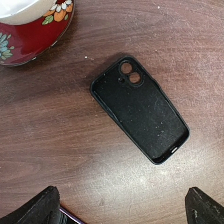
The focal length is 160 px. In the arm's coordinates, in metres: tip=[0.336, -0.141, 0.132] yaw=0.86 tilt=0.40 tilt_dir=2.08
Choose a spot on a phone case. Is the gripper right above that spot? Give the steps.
Phone case: at (140, 112)
Where the gripper would land: (110, 150)
Error right in the picture ≈ 0.041 m
Error up in the picture ≈ 0.054 m
Picture right, in the arm's axes = (cos(yaw), sin(yaw)) = (cos(0.86), sin(0.86)) = (0.652, 0.758)
Picture up, in the arm's axes = (-sin(yaw), cos(yaw)) = (-0.758, 0.652)
Move = error right × picture right + error up × picture up = 0.041 × (0.652, 0.758) + 0.054 × (-0.758, 0.652) = (-0.014, 0.066) m
Target = tip + move = (0.336, -0.141) + (-0.014, 0.066) = (0.322, -0.075) m
Length of the move = √((-0.014)² + 0.066²) = 0.067 m
Lined up (within 0.02 m)? 0.067 ≥ 0.02, so no
